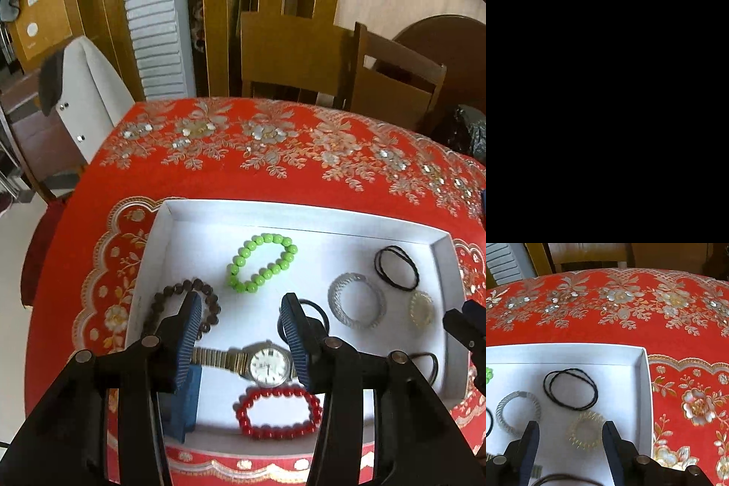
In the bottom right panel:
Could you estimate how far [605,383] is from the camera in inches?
8.10

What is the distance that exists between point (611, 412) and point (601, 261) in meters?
0.807

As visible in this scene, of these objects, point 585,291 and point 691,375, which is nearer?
point 691,375

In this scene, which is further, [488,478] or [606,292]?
[606,292]

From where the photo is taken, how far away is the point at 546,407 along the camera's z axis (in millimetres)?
189

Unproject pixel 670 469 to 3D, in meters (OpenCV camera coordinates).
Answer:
(0.035, 0.051, 0.075)

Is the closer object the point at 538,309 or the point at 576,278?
the point at 538,309

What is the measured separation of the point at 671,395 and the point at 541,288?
0.331 meters

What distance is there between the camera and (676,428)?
175 mm

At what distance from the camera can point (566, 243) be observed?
63.9cm

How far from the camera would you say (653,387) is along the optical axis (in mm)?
204

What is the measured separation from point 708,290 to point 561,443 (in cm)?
40.8

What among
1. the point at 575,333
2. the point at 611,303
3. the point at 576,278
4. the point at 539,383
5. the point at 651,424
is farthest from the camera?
the point at 576,278

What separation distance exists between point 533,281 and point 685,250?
0.616 meters

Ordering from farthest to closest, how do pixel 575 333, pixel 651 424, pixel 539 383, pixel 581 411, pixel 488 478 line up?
1. pixel 575 333
2. pixel 539 383
3. pixel 581 411
4. pixel 651 424
5. pixel 488 478

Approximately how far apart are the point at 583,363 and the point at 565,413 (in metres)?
0.066

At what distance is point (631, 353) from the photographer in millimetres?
201

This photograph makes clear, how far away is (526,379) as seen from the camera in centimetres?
21.1

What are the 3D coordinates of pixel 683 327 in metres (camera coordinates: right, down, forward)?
(0.122, -0.059, 0.260)

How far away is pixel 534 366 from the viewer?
0.223 m

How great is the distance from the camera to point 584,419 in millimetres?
181

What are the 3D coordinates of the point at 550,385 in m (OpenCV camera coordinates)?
(-0.068, 0.025, 0.205)

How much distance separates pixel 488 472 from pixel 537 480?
11.5cm
